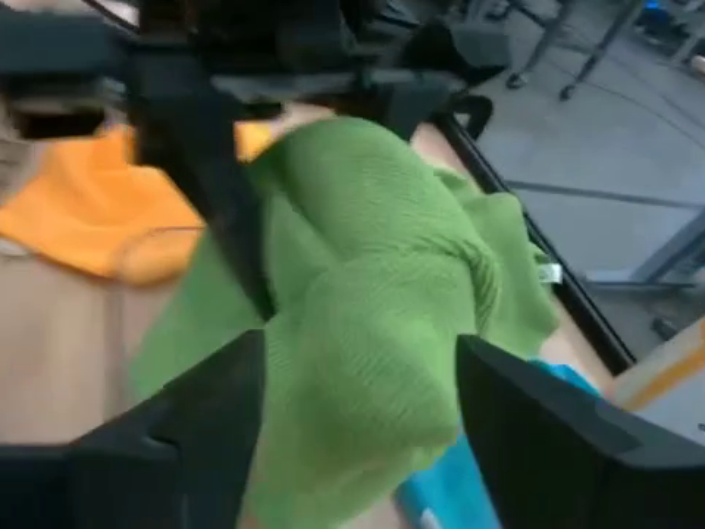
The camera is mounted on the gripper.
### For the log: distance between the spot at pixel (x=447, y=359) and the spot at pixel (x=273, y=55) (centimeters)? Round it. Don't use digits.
eleven centimetres

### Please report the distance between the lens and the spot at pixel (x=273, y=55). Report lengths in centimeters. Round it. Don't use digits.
sixteen centimetres

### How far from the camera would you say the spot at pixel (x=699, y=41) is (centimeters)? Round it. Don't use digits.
four hundred forty-four centimetres

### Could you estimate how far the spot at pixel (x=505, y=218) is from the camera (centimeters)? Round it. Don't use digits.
thirty-nine centimetres

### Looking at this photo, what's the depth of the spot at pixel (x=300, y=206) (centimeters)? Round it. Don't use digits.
fifteen centimetres

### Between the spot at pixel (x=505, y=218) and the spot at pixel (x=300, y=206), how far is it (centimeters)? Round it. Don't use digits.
twenty-eight centimetres

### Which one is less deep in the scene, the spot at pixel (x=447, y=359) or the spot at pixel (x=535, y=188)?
the spot at pixel (x=447, y=359)

